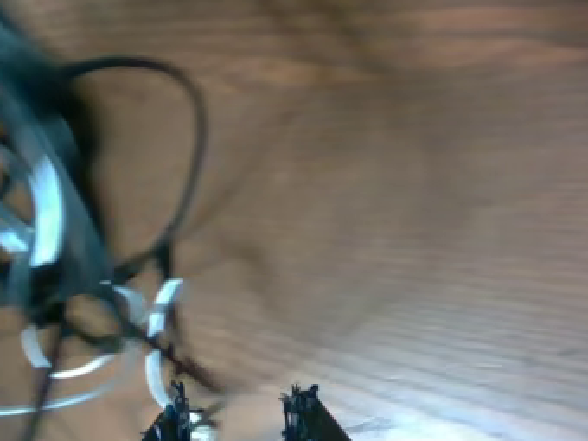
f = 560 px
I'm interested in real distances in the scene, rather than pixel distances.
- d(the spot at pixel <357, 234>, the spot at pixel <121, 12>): 250 mm
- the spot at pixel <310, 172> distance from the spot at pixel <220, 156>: 65 mm
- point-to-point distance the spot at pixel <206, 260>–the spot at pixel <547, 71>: 207 mm
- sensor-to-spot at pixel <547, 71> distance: 271 mm
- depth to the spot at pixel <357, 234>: 305 mm
